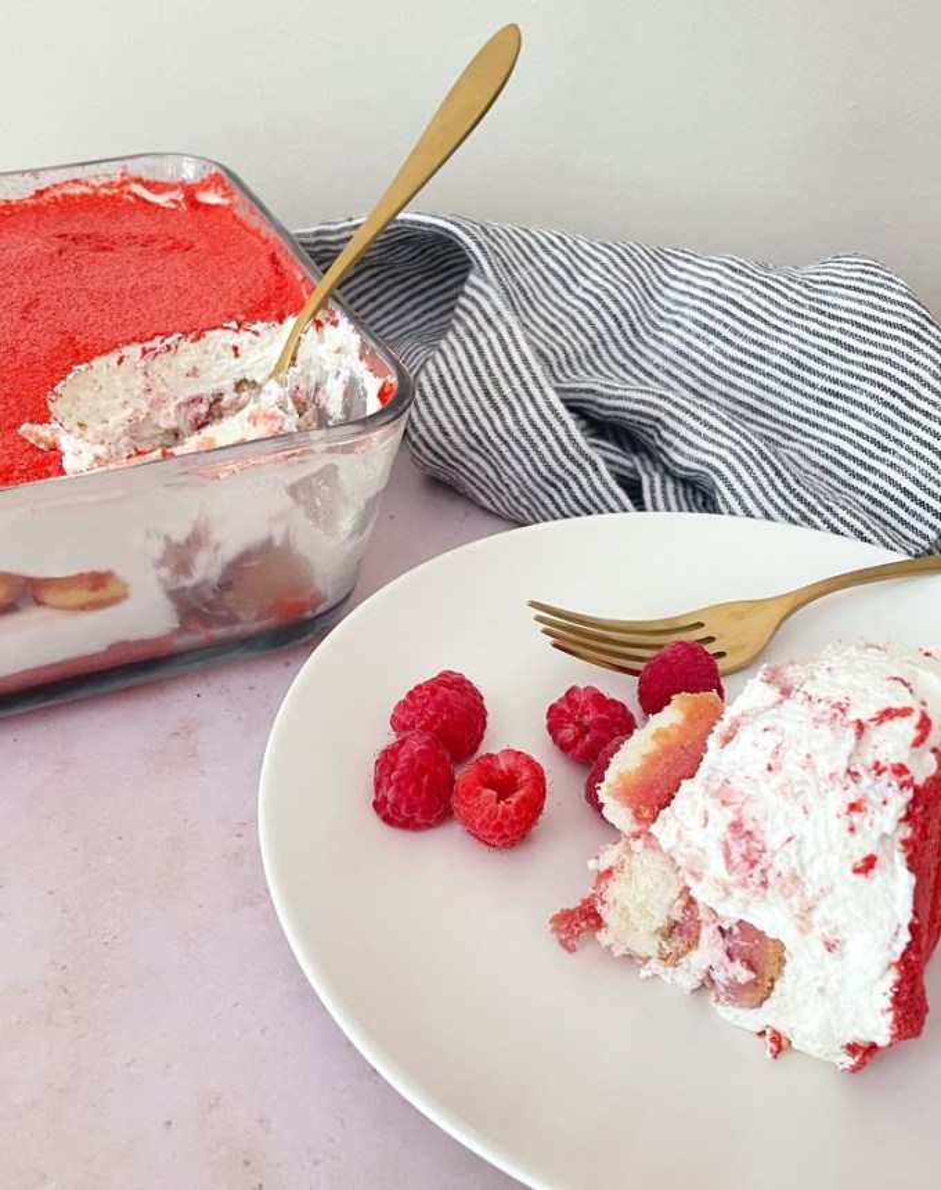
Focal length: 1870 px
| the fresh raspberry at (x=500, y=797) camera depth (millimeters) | 440 |
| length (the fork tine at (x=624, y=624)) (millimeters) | 46 |
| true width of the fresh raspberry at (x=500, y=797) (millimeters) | 20 |
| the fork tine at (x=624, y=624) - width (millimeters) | 3 |
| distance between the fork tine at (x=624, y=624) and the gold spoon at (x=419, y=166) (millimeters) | 139 |
